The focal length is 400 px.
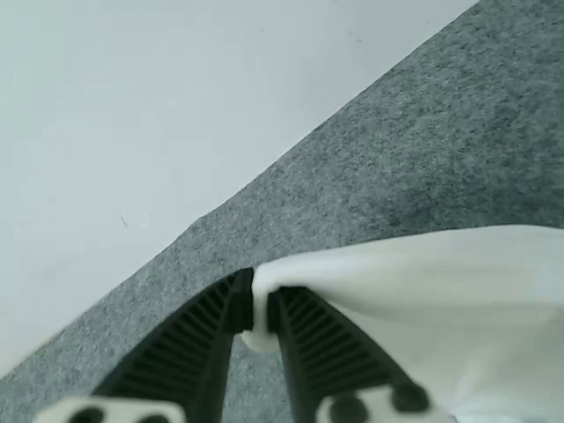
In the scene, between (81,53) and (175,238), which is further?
(175,238)

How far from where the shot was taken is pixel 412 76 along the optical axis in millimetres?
284

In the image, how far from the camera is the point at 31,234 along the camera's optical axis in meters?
0.31

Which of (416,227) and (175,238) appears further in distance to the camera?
(175,238)

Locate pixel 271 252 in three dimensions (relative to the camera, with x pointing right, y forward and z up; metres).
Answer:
(-0.006, 0.296, -0.030)

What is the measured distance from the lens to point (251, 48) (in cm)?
25.6

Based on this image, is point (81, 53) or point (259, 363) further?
point (259, 363)

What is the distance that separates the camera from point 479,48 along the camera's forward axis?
0.26m

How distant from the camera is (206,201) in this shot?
1.117 feet

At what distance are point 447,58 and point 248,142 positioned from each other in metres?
0.15

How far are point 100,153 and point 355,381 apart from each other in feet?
0.83

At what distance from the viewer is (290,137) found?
0.32 meters

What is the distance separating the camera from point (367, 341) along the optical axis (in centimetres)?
9.5

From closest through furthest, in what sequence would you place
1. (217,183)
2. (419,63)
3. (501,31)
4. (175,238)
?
(501,31), (419,63), (217,183), (175,238)

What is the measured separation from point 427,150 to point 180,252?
0.22 meters

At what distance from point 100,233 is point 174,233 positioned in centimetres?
6.1

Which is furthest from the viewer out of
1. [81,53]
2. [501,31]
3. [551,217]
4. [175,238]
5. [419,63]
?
[175,238]

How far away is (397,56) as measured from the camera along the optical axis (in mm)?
291

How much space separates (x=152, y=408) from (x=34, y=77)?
0.23m

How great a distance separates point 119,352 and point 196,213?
5.47 inches

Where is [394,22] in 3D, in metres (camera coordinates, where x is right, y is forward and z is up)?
(0.078, 0.272, 0.129)

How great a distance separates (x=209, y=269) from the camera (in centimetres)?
32.4

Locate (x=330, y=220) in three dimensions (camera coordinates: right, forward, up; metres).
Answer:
(0.035, 0.278, -0.006)
